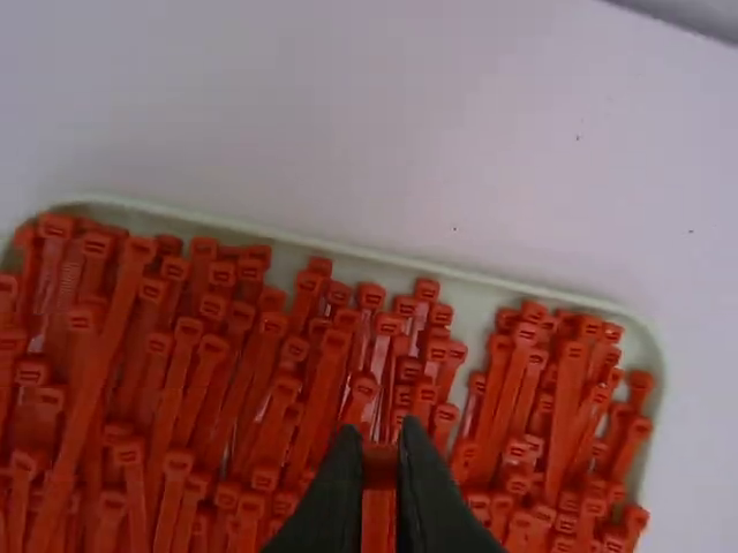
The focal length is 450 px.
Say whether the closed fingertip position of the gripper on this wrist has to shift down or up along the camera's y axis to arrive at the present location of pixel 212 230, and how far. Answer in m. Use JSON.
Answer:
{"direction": "up", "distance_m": 0.053}

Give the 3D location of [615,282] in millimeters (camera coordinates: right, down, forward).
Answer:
(106, 1, 202)

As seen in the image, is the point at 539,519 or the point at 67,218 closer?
the point at 67,218

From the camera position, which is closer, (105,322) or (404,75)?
(105,322)

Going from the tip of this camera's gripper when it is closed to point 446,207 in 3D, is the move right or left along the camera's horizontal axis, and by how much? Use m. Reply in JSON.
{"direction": "right", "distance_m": 0.028}

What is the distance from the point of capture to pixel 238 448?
0.546ft

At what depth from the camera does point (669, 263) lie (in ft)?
0.68

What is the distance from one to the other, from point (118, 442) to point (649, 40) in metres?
0.27

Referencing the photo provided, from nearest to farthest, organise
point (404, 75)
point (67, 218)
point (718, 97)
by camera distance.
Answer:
1. point (67, 218)
2. point (404, 75)
3. point (718, 97)

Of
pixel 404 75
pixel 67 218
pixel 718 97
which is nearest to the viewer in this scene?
pixel 67 218

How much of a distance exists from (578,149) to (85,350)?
0.685 feet

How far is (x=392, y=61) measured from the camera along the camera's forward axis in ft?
0.59

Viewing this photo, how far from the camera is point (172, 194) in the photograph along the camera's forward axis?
0.541ft

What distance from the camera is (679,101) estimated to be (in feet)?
0.66

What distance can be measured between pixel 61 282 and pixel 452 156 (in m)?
0.15

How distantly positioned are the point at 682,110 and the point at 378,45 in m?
0.14

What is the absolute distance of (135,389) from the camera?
0.16 metres

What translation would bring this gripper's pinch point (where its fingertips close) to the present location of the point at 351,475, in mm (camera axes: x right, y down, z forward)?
(-5, -5, -26)

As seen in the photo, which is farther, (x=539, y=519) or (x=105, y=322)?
(x=539, y=519)

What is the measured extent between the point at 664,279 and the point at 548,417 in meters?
0.09

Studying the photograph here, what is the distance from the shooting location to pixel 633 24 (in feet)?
0.65

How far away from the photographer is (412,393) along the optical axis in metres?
0.18

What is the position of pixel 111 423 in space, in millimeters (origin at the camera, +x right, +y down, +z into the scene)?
(-94, 50, 157)

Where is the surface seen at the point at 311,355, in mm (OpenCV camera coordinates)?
(-25, 28, 171)

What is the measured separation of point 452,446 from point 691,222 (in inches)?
5.92

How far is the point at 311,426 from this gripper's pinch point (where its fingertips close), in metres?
0.08

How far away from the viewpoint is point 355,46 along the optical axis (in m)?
0.18
